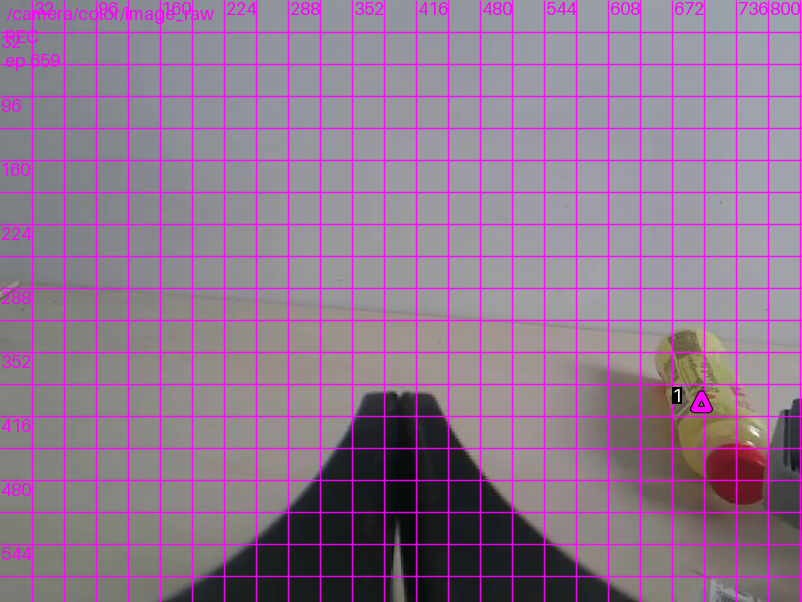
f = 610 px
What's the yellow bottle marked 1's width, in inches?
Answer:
Approximately 2.3 inches.
